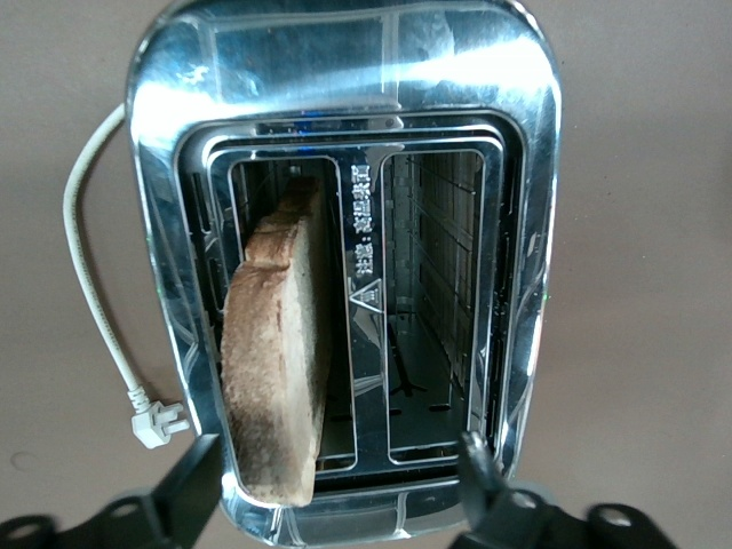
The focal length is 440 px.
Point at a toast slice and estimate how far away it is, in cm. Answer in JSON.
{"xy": [280, 367], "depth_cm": 13.6}
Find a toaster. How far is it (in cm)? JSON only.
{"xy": [343, 150], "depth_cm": 14.9}
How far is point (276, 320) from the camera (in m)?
0.136
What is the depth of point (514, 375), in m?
0.192
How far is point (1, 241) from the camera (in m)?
0.322
